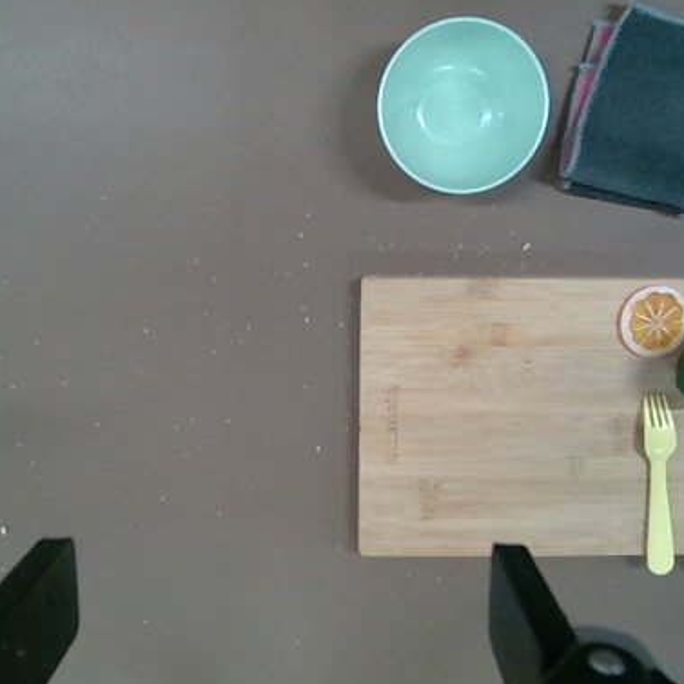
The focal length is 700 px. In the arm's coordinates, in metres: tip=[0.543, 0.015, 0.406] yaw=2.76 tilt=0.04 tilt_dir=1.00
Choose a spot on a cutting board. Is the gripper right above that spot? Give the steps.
Cutting board: pixel (503, 387)
Going straight down, the gripper lands at: (322, 299)
Offset right in the picture ≈ 0.145 m
Offset up in the picture ≈ -0.070 m
Picture right, in the arm's axes = (cos(yaw), sin(yaw)) = (cos(2.76), sin(2.76)) = (-0.928, 0.372)
Picture up, in the arm's axes = (-sin(yaw), cos(yaw)) = (-0.372, -0.928)
Move = offset right × picture right + offset up × picture up = 0.145 × (-0.928, 0.372) + (-0.070) × (-0.372, -0.928) = (-0.109, 0.119) m
New position = tip + move = (0.543, 0.015) + (-0.109, 0.119) = (0.434, 0.134) m
Distance to move = √((-0.109)² + 0.119²) = 0.161 m
Lined up (within 0.02 m)? 0.161 ≥ 0.02, so no
